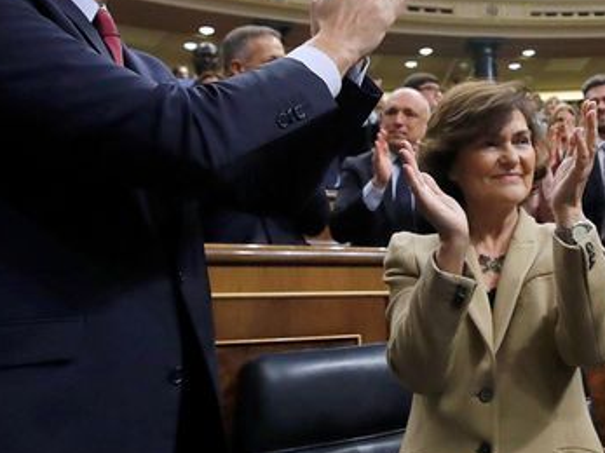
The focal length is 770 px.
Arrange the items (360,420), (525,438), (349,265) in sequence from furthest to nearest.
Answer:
(349,265) > (360,420) > (525,438)

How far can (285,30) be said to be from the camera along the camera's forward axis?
331 inches

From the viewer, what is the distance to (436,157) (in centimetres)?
134

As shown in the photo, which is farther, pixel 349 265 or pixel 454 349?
pixel 349 265

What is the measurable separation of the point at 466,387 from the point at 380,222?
180cm

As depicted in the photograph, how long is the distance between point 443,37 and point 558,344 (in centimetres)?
781

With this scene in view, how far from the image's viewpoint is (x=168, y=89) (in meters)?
0.77

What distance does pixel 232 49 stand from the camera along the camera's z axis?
2.62 m

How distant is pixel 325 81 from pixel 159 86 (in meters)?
0.16

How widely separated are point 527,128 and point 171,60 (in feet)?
28.8

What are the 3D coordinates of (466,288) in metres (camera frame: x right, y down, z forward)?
(0.25, 0.09, 1.12)

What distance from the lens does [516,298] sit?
1230mm

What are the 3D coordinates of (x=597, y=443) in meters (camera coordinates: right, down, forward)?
(0.49, 0.36, 1.22)

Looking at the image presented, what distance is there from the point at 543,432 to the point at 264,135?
2.35 feet

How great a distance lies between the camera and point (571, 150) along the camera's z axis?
1.28m

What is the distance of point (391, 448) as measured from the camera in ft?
5.25

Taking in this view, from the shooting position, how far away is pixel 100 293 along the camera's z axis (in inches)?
33.0

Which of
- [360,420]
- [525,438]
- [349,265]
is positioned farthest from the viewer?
[349,265]

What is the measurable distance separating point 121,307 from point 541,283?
2.27ft

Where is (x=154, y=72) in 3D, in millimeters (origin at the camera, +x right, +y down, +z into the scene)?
(-209, -234, 1223)

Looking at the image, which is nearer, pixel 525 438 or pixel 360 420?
pixel 525 438

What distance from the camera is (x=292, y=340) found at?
216cm
